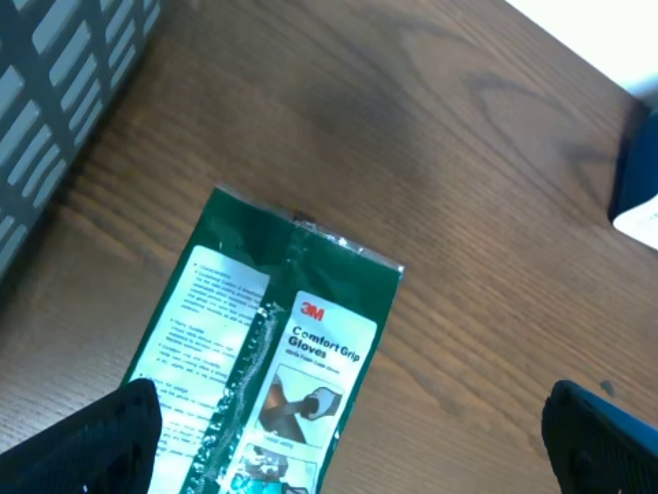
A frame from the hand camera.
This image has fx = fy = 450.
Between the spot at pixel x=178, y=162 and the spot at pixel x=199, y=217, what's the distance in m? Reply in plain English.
Looks like 0.038m.

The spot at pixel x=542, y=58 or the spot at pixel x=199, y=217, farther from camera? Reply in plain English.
the spot at pixel x=542, y=58

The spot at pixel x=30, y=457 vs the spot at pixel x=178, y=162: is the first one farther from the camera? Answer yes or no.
no

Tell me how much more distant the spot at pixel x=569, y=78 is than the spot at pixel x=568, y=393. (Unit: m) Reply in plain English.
The gap is 0.319m.

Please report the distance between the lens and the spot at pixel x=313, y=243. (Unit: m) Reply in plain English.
The depth is 0.299m.

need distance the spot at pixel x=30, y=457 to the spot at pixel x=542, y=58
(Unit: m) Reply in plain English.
About 0.457m, straight-line.

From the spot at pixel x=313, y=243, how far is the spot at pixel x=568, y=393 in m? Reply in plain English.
Roughly 0.225m in a straight line.

